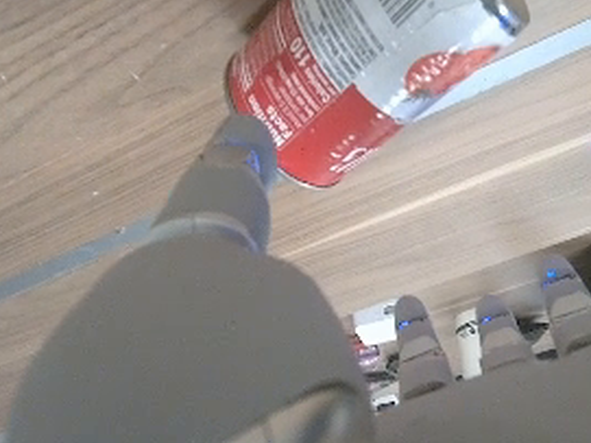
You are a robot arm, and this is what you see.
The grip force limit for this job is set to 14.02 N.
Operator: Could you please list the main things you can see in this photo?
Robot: A can, robot fingers, a wooden surface
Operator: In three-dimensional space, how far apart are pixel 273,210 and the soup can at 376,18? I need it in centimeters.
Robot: 20.3 cm.
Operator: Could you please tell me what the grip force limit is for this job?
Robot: The grip force limit is 14.02 N.
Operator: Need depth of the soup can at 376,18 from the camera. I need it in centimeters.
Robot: 15.2 cm.
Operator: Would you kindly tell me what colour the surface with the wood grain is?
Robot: The wood-grain surface is light brown.
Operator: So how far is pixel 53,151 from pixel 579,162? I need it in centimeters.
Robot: 34.2 cm.
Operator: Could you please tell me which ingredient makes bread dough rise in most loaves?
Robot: Yeast
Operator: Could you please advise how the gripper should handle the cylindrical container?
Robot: Please grip it gently around its sides with even pressure, so it isn't dented or dropped.
